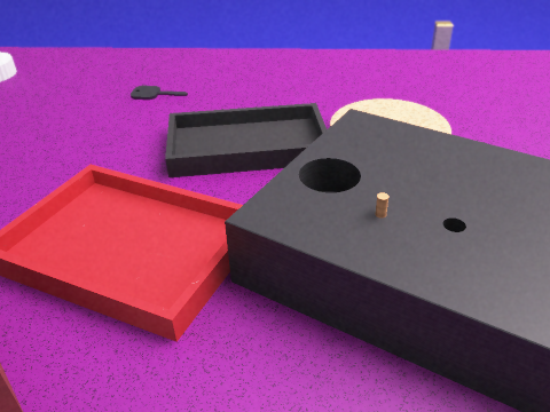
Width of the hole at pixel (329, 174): 0.037 m
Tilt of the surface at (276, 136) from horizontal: 0 deg
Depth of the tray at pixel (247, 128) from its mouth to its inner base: 0.012 m
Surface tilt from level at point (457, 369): 90 deg
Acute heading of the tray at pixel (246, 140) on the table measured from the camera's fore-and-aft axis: 85 deg
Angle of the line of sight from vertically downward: 53 deg
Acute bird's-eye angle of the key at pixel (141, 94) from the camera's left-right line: 8 deg
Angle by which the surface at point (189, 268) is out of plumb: 90 deg
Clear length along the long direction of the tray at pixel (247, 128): 0.115 m
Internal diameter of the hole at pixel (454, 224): 0.012 m
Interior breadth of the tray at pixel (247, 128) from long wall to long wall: 0.063 m
